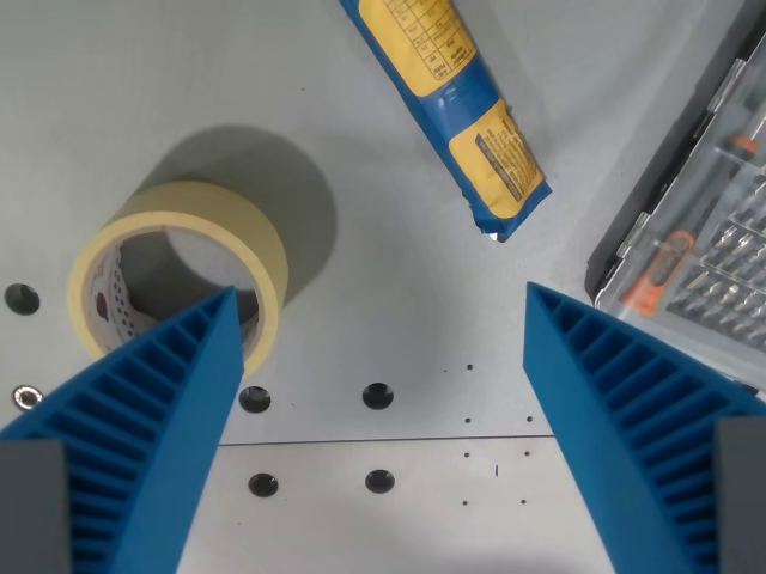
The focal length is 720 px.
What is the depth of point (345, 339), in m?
0.40
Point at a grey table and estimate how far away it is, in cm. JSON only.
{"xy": [395, 299], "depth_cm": 38.8}
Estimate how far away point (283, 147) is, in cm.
35.3
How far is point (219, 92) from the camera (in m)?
0.34
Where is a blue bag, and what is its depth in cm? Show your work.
Location: (461, 108)
Edge pixels: (418, 123), (491, 78)
Apparent size = √((491 - 418)² + (123 - 78)²) = 86 px
Actual size ≈ 3.8 cm
Distance from the camera = focal length · actual size / apparent size = 720 · 3.8 / 86 = 31.8 cm
